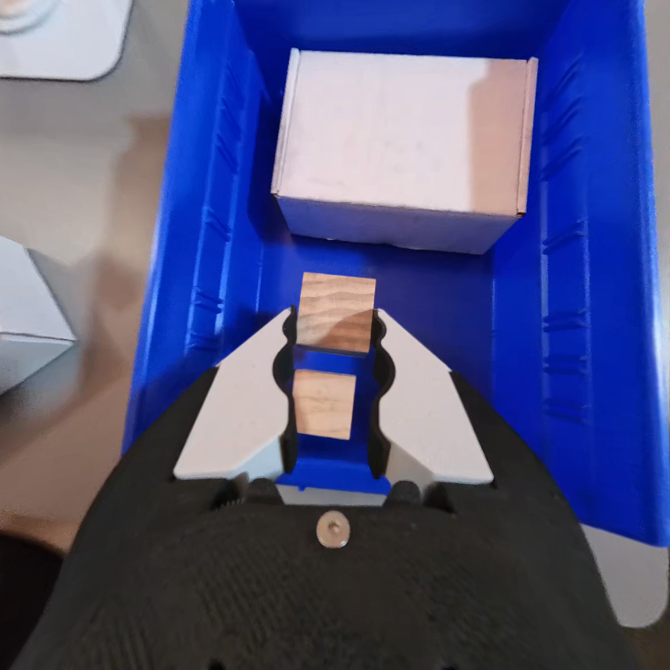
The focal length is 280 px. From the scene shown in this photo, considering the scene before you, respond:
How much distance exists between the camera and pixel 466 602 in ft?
0.137

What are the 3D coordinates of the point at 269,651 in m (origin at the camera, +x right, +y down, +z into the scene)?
(-0.009, 0.042, 0.038)

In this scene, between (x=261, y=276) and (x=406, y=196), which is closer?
(x=406, y=196)

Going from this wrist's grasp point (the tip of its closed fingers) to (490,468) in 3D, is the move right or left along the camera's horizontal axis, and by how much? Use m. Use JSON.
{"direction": "right", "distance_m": 0.035}

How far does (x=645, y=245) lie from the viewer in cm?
11.5

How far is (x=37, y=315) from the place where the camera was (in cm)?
21.6

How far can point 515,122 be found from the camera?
0.172 meters

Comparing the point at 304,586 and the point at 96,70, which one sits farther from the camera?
the point at 96,70

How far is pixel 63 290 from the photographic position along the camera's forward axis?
240 mm

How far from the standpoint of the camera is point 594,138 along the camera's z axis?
140 mm

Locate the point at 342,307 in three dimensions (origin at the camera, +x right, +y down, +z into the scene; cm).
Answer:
(0.4, -1.4, 13.9)

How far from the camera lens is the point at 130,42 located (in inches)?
10.42

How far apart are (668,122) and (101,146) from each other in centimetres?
47.7

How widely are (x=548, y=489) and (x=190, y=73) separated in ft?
0.715

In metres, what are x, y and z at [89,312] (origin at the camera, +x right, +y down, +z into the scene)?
(-0.206, -0.019, 0.236)

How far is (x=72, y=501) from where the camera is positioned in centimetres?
21.9

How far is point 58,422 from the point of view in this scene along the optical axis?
0.745 ft

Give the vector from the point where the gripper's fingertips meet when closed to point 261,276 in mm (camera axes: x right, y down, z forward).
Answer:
(-59, -33, 75)

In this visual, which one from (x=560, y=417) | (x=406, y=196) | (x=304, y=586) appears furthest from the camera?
(x=406, y=196)

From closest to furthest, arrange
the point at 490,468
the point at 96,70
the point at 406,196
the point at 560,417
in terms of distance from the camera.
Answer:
the point at 490,468
the point at 560,417
the point at 406,196
the point at 96,70

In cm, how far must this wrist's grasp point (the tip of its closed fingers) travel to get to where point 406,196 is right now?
8.5

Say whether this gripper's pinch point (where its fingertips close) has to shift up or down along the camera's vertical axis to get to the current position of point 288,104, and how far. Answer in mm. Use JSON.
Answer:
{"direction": "up", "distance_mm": 136}

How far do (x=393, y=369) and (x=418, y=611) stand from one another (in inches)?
2.41

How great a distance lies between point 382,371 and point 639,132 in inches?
5.95

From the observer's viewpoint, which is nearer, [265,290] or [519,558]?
[519,558]

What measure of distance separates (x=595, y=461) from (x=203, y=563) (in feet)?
0.531

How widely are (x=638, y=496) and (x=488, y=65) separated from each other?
244mm
